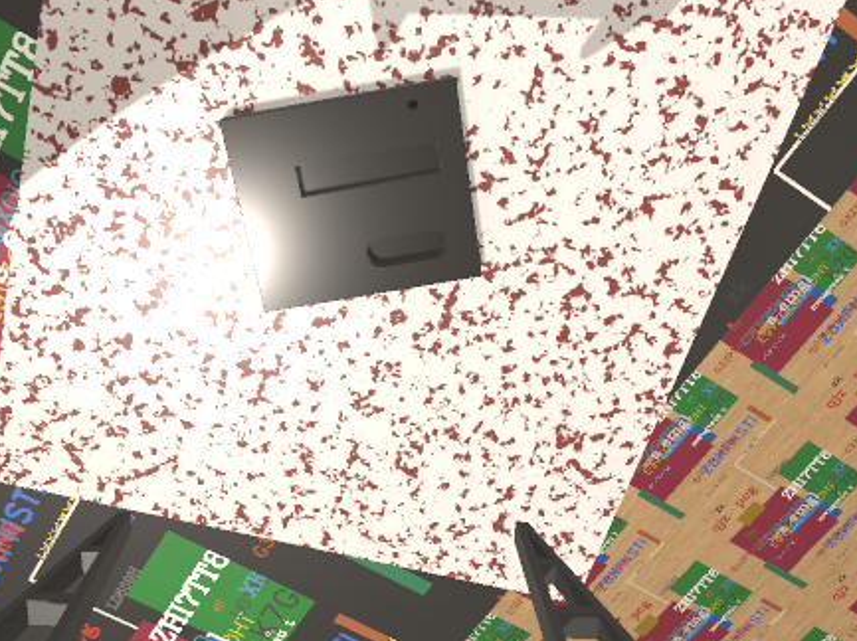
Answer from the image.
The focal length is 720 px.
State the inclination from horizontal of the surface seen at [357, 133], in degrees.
around 0°
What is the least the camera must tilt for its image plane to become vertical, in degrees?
around 66°
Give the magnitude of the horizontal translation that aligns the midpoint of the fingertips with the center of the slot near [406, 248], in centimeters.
around 3.9 centimetres
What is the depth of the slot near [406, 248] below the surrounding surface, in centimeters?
around 0.9 centimetres
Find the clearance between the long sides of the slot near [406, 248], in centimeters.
around 1.8 centimetres
